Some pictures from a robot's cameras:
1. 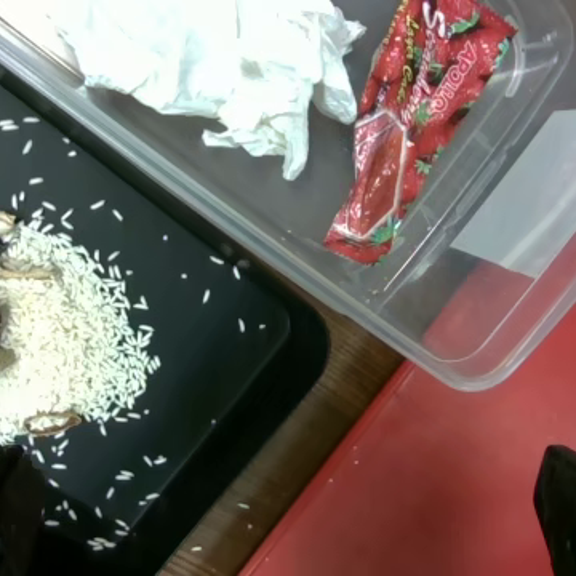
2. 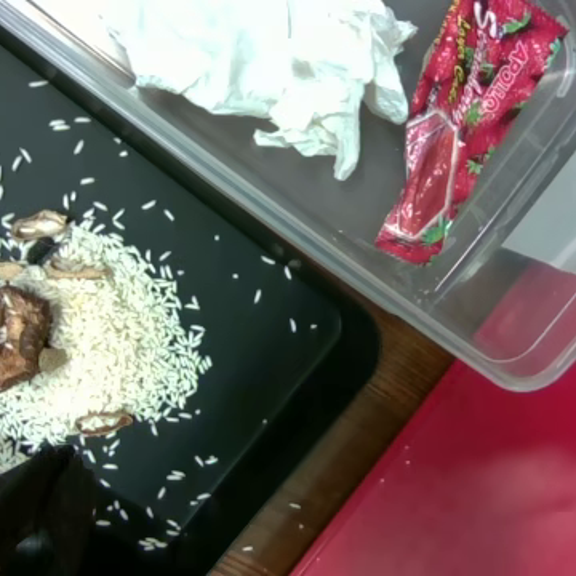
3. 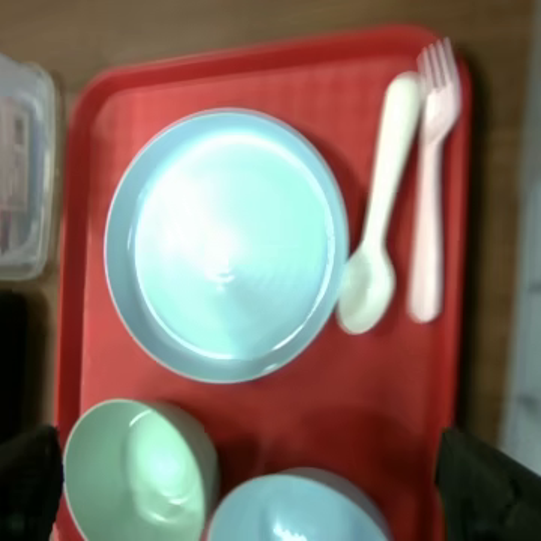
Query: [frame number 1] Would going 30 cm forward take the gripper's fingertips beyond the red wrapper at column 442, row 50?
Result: Yep
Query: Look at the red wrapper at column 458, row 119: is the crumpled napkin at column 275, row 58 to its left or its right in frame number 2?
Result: Left
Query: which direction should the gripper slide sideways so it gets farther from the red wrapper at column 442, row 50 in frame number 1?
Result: Left
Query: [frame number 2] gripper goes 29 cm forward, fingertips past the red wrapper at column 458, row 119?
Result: Yep
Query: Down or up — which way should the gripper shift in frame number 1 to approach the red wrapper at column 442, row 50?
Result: Up
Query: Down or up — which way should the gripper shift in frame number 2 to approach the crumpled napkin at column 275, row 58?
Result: Up
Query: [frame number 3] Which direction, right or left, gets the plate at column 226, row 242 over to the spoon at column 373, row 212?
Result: Right
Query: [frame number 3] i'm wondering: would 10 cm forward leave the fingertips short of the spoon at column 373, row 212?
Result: Yep
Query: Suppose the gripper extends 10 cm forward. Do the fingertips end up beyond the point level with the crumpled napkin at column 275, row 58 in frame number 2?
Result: Nope
